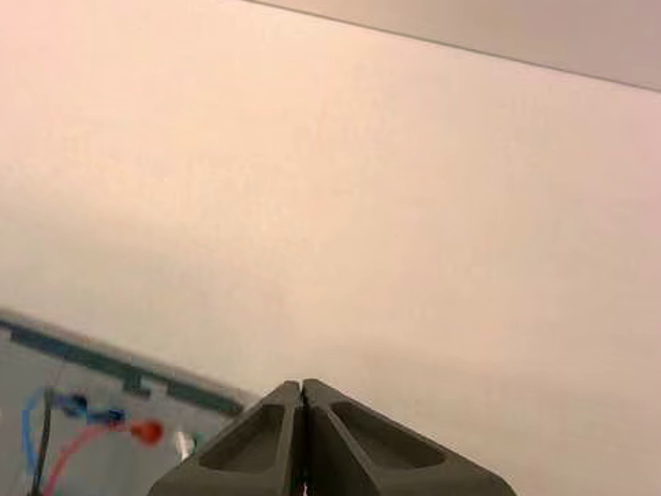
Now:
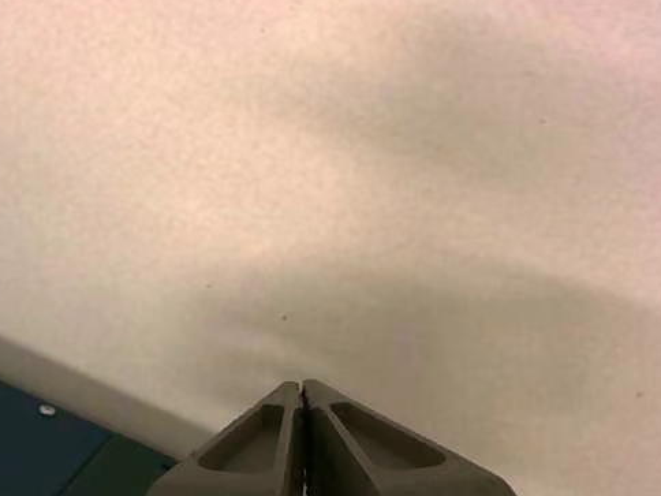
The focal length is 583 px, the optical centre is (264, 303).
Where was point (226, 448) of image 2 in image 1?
on the gripper
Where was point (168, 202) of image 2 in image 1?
[142, 244]
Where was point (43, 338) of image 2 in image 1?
[71, 321]
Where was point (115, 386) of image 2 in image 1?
[111, 343]
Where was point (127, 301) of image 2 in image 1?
[120, 295]
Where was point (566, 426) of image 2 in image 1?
[359, 337]
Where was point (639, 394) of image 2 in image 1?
[393, 315]
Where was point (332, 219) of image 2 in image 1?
[225, 245]
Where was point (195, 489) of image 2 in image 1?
on the gripper
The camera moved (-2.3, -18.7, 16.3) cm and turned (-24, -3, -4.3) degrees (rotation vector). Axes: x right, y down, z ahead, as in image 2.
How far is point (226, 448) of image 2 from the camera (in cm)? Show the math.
In image 1: it moves with the camera, so can't triangulate
Depth by eye ~ 9.5 cm
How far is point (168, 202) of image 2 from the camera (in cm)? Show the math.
In image 1: (142, 244)
Lens distortion: small
Without the rotation = (142, 244) rotated by (24, 3, 4.3) degrees = (174, -38)
Parallax in y = -38 - 202 = -240 px
Pixels from centre = -38 - 303 = -341 px
Depth = (focal length * move down - pixels from centre * move ahead) / parallax = (583 * (-18.7) - (-341) * 16.3) / (-240) = (-10902.1 - (-5558.3)) / (-240) = -5343.8 / (-240) = 22.3 cm
